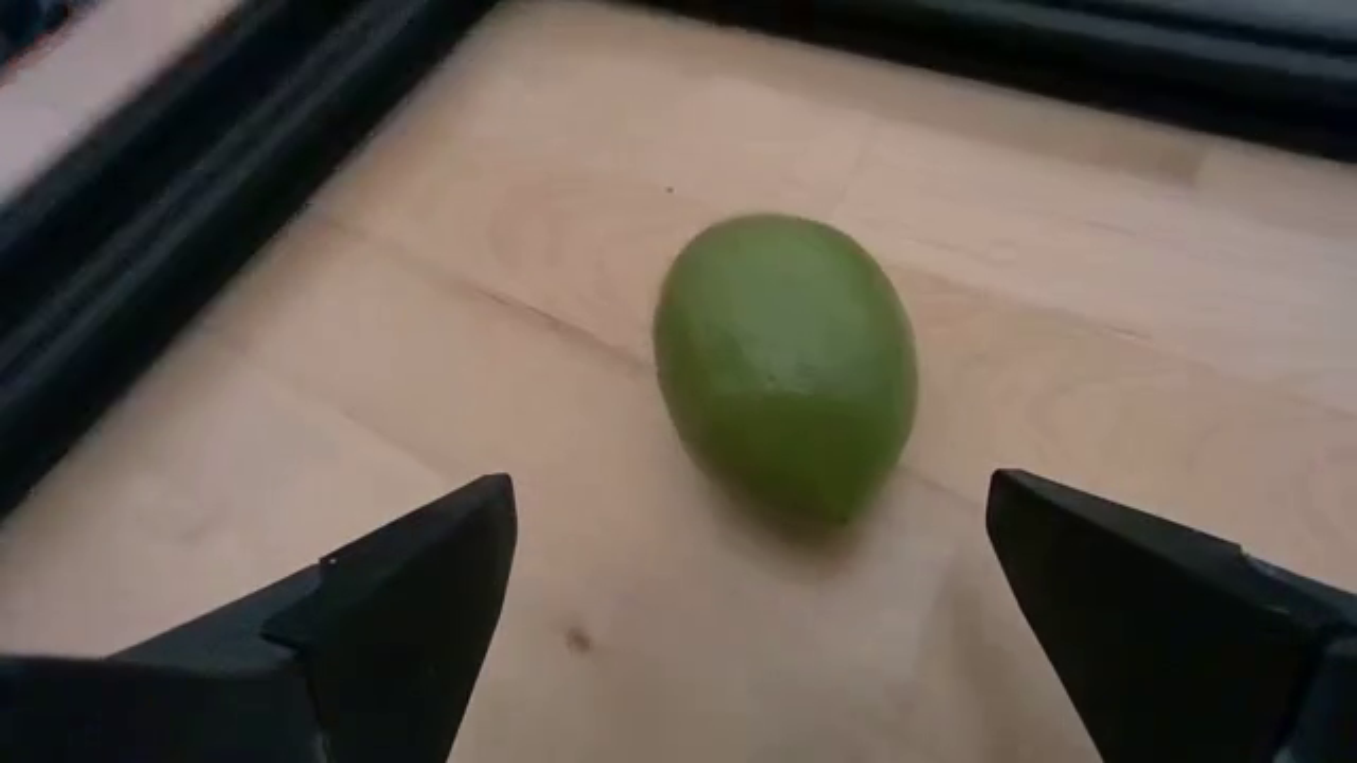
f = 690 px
The width of the green lime is 0.049 m.
